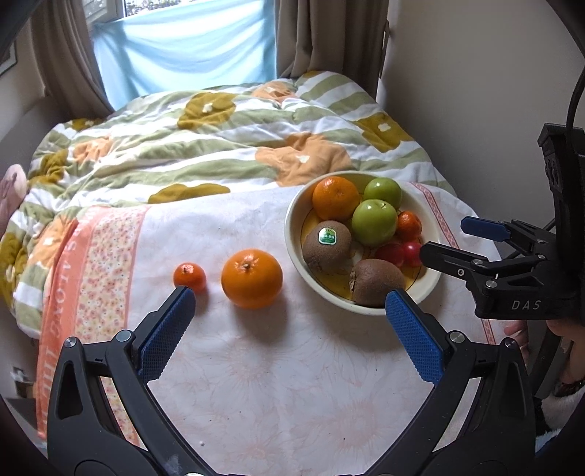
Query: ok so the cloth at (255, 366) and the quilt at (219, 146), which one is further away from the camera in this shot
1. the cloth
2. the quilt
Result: 2
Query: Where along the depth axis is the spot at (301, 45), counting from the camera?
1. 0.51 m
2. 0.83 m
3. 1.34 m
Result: 2
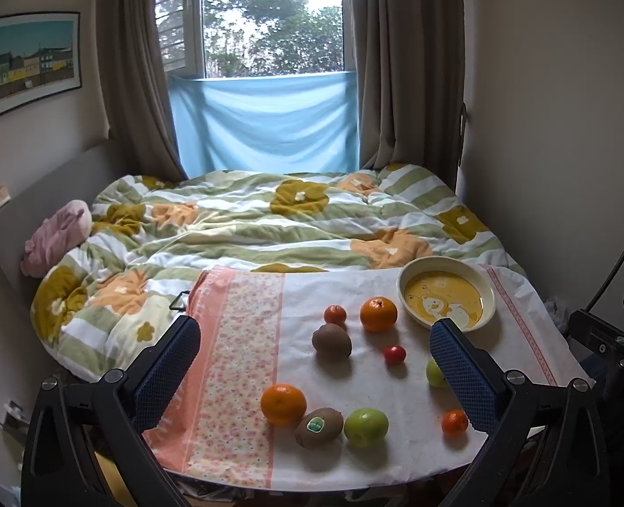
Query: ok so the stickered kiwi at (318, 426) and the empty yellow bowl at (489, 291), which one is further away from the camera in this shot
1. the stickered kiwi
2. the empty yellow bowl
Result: 2
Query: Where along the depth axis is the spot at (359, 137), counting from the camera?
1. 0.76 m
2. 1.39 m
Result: 2
